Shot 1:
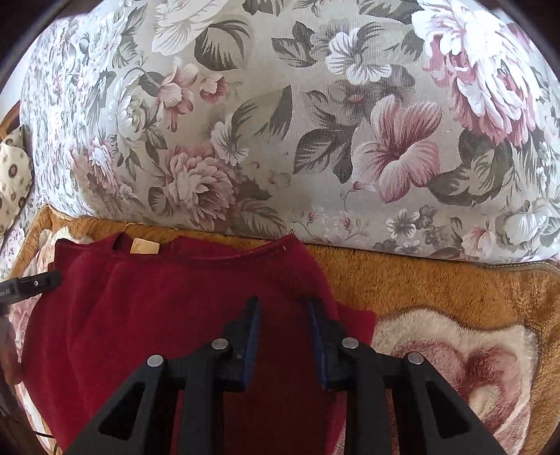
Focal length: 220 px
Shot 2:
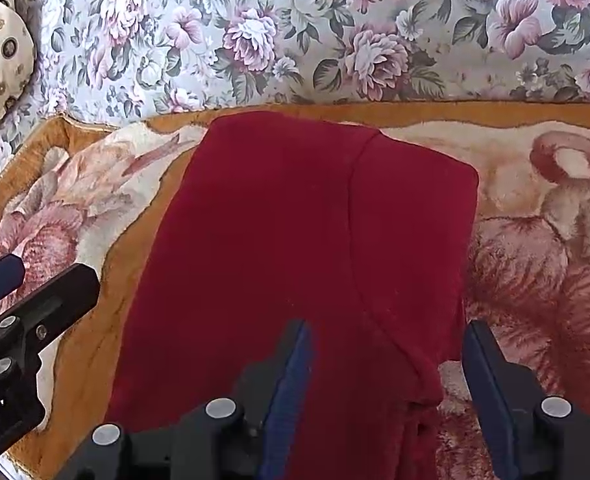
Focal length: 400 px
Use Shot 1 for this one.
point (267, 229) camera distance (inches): 7.1
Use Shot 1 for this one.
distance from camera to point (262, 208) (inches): 6.5
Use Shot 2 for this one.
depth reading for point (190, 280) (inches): 8.4
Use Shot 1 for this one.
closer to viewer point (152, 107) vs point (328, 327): point (328, 327)
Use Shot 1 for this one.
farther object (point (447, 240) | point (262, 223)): point (262, 223)
